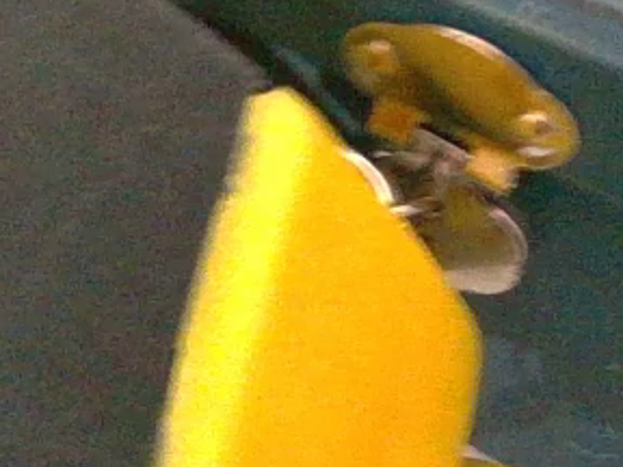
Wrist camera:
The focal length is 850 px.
Question: How much distance separates the camera from pixel column 409, row 321? In inches, please. Reply in plain English.
Answer: It's roughly 2.9 in from the lens.

Question: Judging by depth only, is pixel column 448, row 411 nearer to the viewer than pixel column 96, row 347? Answer yes or no.
Answer: no

Question: Would you say pixel column 264, row 290 lies more than 6 in from where the camera is? Answer yes or no.
Answer: no

Question: I need the actual distance from pixel column 96, row 347 to pixel column 409, row 321, not the on-screen one. In inches, please. Reply in plain English.
Answer: About 1.1 in.

